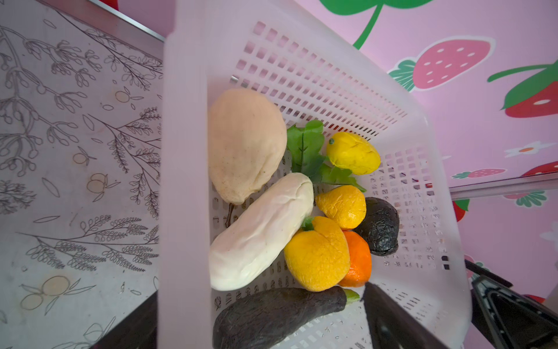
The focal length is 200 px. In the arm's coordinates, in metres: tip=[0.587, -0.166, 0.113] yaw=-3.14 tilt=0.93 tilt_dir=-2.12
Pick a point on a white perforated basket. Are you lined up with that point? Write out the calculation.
White perforated basket: at (262, 46)
Where the gripper would land, going straight down: (221, 280)
Error right in the picture ~ 0.001 m
Error up in the picture ~ 0.154 m
Picture right, in the arm's axes = (cos(yaw), sin(yaw)) = (cos(-3.14), sin(-3.14)) = (-1.000, -0.002)
Picture up, in the arm's axes = (-sin(yaw), cos(yaw)) = (0.002, -1.000)
Move = error right * picture right + error up * picture up = 0.001 * (-1.000, -0.002) + 0.154 * (0.002, -1.000) = (-0.001, -0.154) m
Goal = tip + move = (0.587, -0.166) + (-0.001, -0.154) = (0.586, -0.320) m
Distance to move = sqrt((-0.001)**2 + (-0.154)**2) = 0.154 m
Lined up (within 0.02 m)? 0.154 >= 0.02, so no
